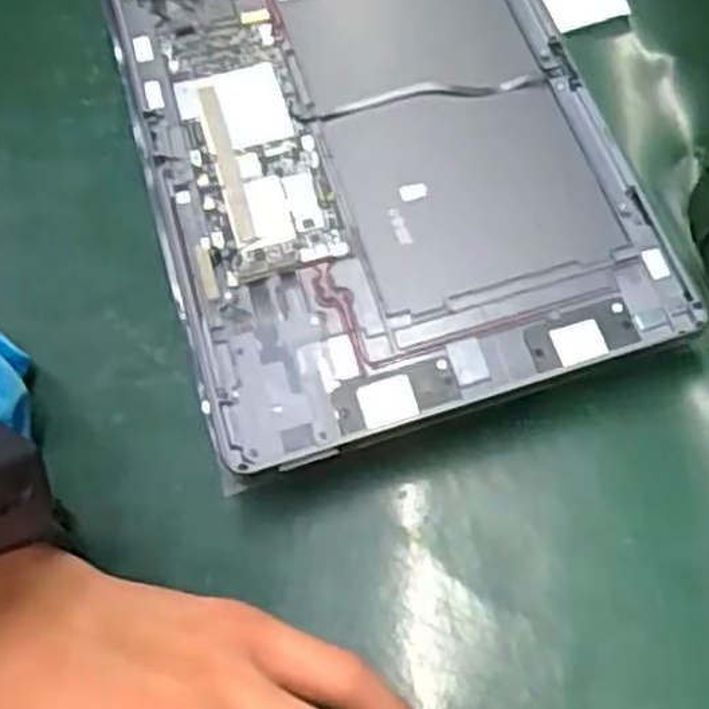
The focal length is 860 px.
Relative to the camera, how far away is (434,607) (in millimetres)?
277

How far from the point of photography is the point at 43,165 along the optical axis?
14.56 inches

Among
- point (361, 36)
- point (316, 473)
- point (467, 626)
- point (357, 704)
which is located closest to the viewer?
point (357, 704)

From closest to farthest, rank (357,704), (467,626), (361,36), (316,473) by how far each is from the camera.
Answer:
(357,704)
(467,626)
(316,473)
(361,36)

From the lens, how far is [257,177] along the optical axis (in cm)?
32.5

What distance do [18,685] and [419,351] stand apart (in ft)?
0.482

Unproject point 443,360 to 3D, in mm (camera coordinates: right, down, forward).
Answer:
(31, 2, 286)

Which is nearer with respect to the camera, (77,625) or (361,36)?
(77,625)

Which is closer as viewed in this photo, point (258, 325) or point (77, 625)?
point (77, 625)

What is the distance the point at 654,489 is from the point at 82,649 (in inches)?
7.17

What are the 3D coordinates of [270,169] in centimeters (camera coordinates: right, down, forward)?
(-2.9, -6.8, 32.6)

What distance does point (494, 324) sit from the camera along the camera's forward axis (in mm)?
290

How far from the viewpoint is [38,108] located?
1.244 ft

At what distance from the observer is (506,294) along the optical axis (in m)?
0.296

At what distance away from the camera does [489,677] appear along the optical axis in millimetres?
265

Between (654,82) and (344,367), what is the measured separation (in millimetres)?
185

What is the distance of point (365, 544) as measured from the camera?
290 millimetres

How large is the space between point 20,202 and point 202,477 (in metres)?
0.143

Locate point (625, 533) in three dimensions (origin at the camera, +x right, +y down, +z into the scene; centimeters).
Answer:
(9.2, 6.1, 28.1)

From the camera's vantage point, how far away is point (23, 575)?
259mm

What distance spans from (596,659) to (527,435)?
3.10 inches

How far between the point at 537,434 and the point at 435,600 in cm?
6.8
